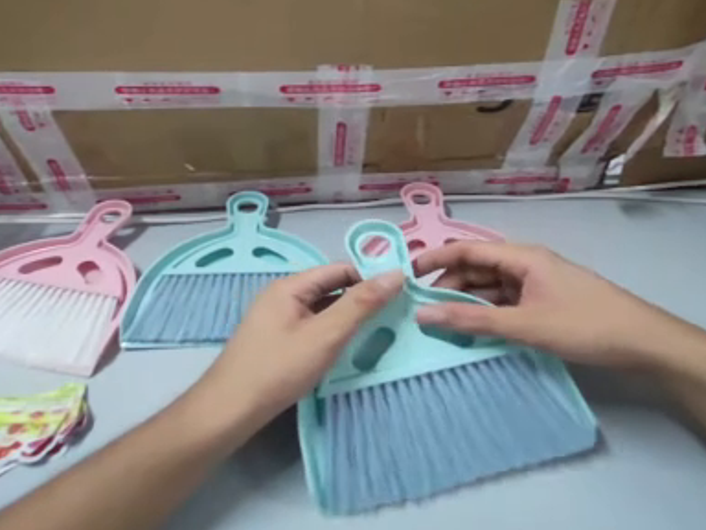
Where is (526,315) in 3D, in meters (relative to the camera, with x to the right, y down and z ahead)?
(0.098, 0.033, 0.365)

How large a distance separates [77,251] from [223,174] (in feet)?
0.523

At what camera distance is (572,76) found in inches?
18.50

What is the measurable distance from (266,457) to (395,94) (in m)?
0.347

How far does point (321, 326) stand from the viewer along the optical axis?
34.9cm

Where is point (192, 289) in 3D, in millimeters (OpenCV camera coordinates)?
(-133, 22, 503)

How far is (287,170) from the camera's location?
56.6cm

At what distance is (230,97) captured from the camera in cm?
44.7

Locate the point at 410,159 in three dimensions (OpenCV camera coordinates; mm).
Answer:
(56, -137, 565)

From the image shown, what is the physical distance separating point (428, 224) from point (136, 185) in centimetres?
29.3

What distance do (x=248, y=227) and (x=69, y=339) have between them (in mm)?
182

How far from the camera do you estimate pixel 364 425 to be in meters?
0.391

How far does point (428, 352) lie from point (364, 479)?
9.4 cm

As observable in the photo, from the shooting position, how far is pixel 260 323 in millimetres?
365

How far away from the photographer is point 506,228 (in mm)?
588

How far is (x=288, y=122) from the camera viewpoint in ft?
1.595

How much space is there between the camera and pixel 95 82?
428 mm

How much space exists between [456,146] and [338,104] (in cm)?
14.3
